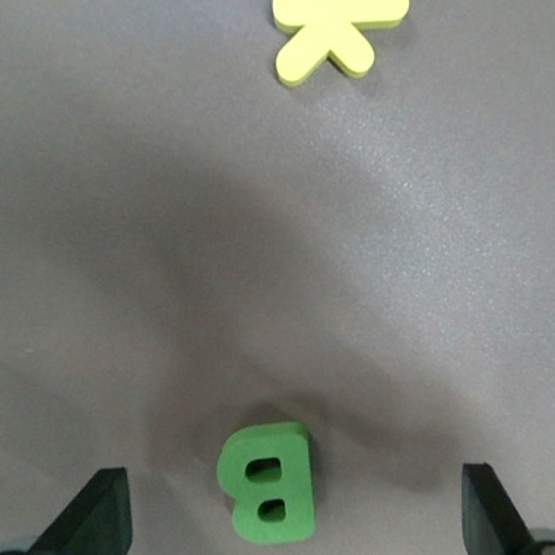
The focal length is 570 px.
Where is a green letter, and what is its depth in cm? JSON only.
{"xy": [265, 469], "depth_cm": 15.2}
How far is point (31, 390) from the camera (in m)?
0.148
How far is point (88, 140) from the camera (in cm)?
14.2
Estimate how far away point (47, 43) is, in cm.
13.8
